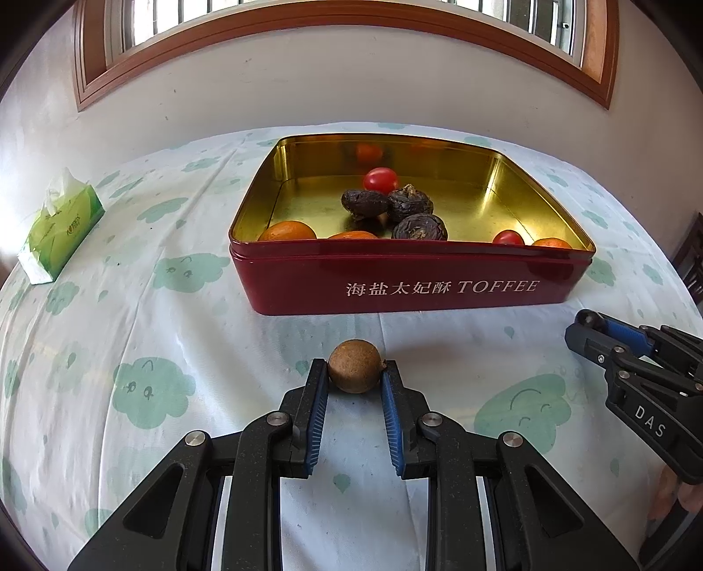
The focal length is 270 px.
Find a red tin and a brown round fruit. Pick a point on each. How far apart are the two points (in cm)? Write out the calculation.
Red tin: pixel (413, 281), depth ≈ 13.6 cm
Brown round fruit: pixel (354, 367), depth ≈ 11.0 cm
Offset in the image plane ≈ 4.8 cm
Depth offset = 13.6 − 11.0 = 2.6 cm
Distance = √(offset in the image plane² + depth offset²) = √(4.8² + 2.6²) = 5.5 cm
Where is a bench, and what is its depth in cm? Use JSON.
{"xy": [132, 334], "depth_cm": 13.6}
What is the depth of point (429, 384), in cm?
12.7
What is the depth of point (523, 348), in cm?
14.0
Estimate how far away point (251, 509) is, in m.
0.043
